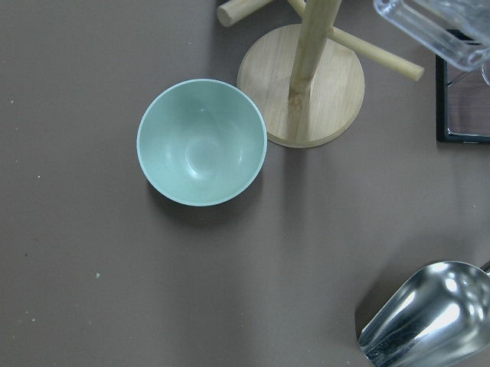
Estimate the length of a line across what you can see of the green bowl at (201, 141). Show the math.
Physical size ≈ 13.4 cm
Edge pixels: (136, 142), (266, 142)
Apparent size = 266 − 136 = 130 px
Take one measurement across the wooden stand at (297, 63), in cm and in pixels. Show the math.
Physical size ≈ 14.7 cm
Edge pixels: (263, 35), (358, 113)
Apparent size = √((358 − 263)² + (113 − 35)²) = 123 px
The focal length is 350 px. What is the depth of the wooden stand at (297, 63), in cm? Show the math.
Depth = focal length × physical size / apparent size = 350 × 14.7 / 123 = 41.8 cm
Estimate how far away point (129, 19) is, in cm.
44.6
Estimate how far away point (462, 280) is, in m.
0.367
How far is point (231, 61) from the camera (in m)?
0.435
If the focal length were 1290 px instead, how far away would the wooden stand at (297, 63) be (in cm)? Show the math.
Depth = focal length × physical size / apparent size = 1290 × 14.7 / 123 = 154.2 cm
